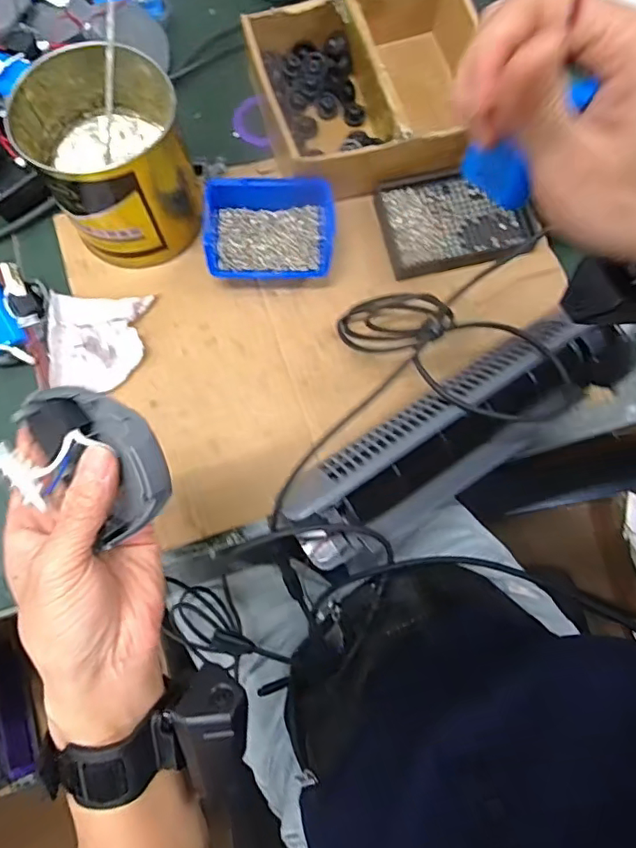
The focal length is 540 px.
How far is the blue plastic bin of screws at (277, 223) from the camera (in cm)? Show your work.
Opposite edges: (202, 229), (337, 229)
True span ≈ 12.0 cm
Apparent span = 337 - 202 = 135 px
Distance from the camera = focal length · true span / apparent span = 540 · 12.0 / 135 = 48.0 cm
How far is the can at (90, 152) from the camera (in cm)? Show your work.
Opposite edges: (47, 53), (190, 245)
True span ≈ 19.8 cm
Apparent span = √((190 - 47)² + (245 - 53)²) = 239 px
Distance from the camera = focal length · true span / apparent span = 540 · 19.8 / 239 = 44.7 cm
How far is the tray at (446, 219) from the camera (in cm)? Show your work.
Opposite edges: (385, 243), (533, 212)
True span ≈ 14.1 cm
Apparent span = √((533 - 385)² + (243 - 212)²) = 151 px
Distance from the camera = focal length · true span / apparent span = 540 · 14.1 / 151 = 50.4 cm
